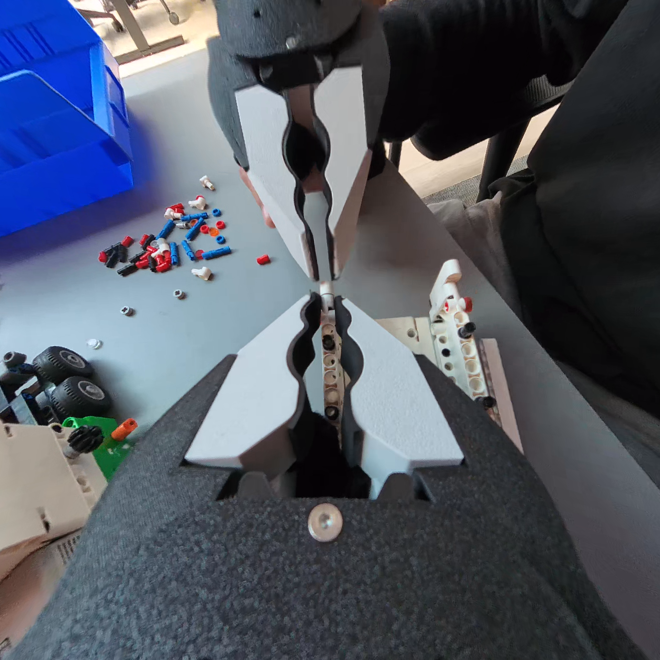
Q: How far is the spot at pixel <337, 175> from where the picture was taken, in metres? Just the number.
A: 0.137
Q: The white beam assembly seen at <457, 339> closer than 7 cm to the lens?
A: no
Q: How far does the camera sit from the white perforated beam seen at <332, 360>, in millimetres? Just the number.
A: 132
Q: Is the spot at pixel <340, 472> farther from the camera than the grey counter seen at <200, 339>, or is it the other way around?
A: grey counter seen at <200, 339>
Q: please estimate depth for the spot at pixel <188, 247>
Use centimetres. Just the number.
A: 24.1
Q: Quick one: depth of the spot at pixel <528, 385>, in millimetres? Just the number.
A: 172
